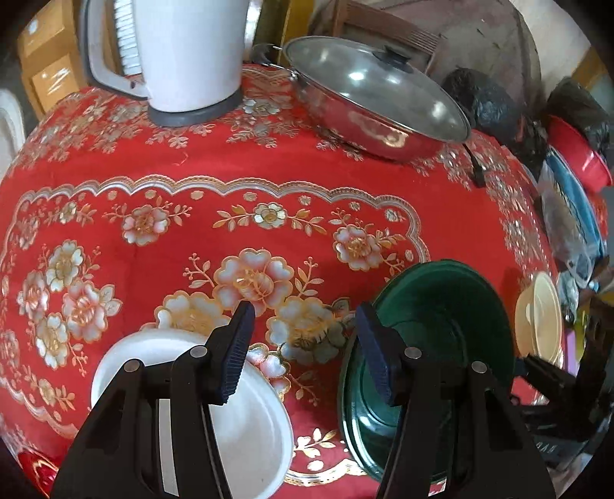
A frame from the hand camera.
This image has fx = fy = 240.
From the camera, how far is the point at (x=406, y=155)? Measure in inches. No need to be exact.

Seen from the camera, the point at (x=406, y=155) lies at a depth of 10 in.

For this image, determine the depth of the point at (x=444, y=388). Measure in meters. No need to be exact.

The point at (x=444, y=388) is at a depth of 0.06 m.

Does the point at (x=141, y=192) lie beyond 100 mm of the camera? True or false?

True.

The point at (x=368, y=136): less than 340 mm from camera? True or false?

True.

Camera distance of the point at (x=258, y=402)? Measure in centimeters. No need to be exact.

The point at (x=258, y=402) sits 11 cm from the camera.

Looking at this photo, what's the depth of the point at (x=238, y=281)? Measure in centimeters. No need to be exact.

Looking through the camera, the point at (x=238, y=281) is about 18 cm away.

